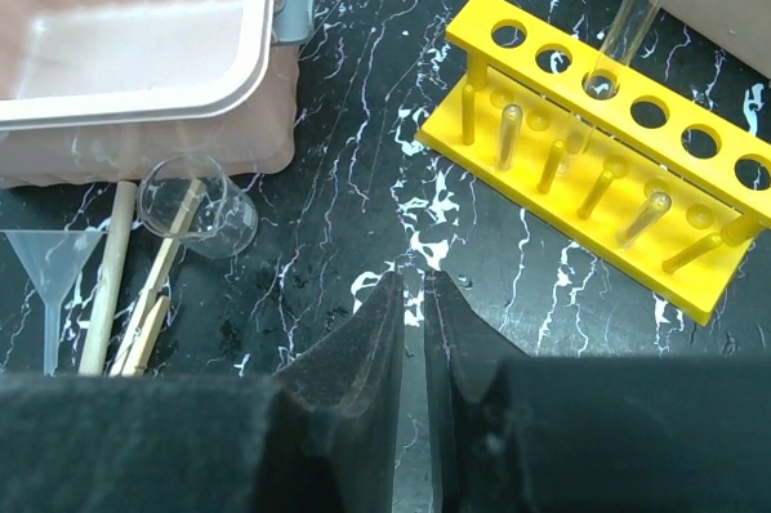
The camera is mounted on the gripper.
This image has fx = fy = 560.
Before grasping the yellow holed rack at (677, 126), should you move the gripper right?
Yes
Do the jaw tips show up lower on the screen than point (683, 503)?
No
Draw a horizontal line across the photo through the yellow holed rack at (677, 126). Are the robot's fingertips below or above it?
Below
